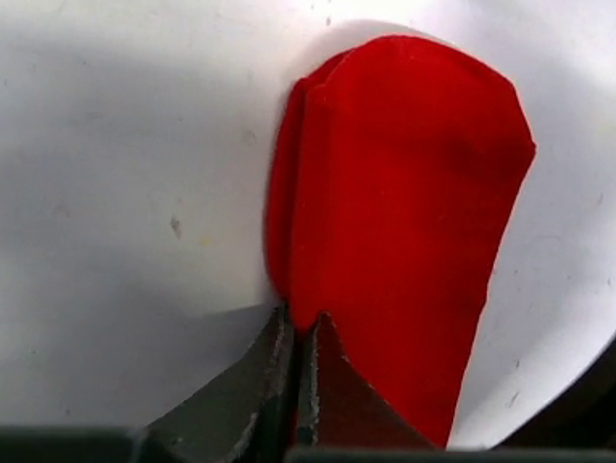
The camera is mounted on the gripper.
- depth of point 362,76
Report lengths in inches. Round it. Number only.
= 6
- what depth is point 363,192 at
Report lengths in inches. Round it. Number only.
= 6
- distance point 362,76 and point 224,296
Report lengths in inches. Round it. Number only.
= 2
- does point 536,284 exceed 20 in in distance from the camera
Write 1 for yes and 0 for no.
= 0
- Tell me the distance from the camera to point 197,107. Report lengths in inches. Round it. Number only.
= 5
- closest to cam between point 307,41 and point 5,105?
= point 5,105
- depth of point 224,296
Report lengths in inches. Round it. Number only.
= 6
